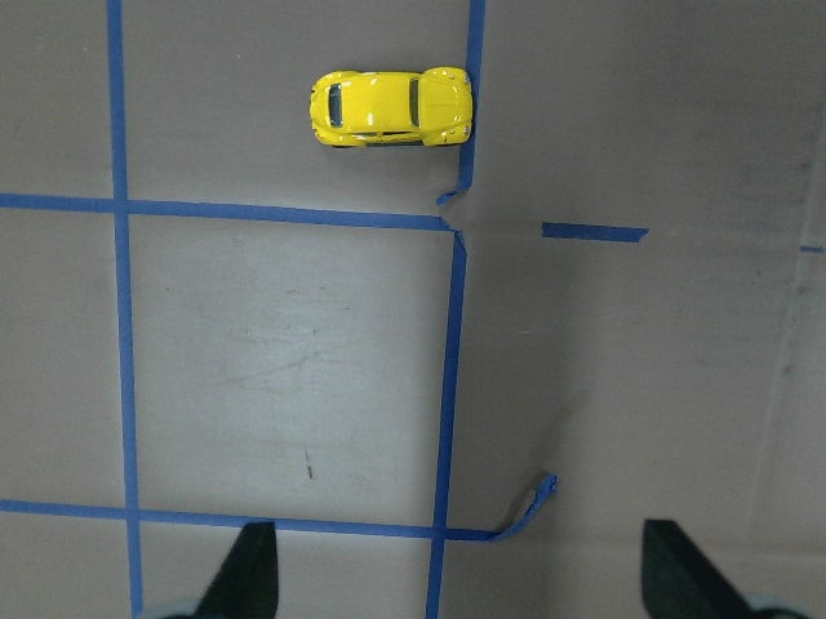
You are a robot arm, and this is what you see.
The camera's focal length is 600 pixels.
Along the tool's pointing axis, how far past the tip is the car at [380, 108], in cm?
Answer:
23.1cm
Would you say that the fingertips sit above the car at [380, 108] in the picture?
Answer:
no
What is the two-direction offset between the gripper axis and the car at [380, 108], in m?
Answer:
0.035m left, 0.161m up
